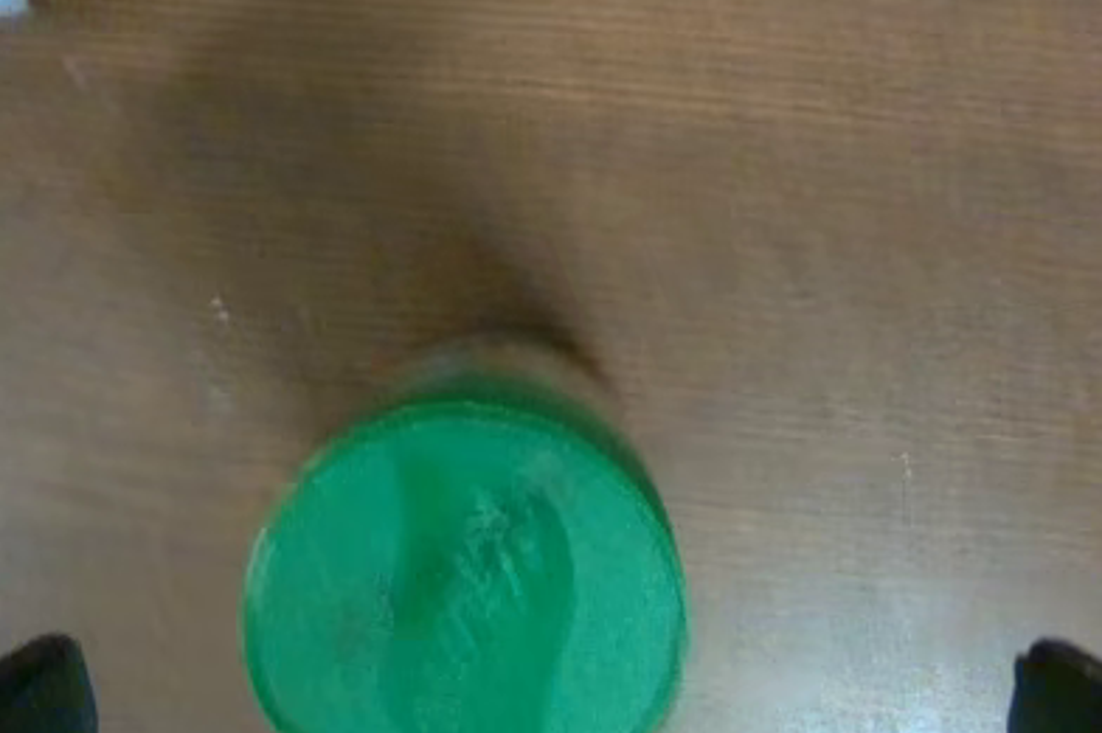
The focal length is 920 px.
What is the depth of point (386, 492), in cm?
12.6
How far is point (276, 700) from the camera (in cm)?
12.9
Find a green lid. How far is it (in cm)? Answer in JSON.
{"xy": [468, 574], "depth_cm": 12.6}
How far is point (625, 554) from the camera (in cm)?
12.6
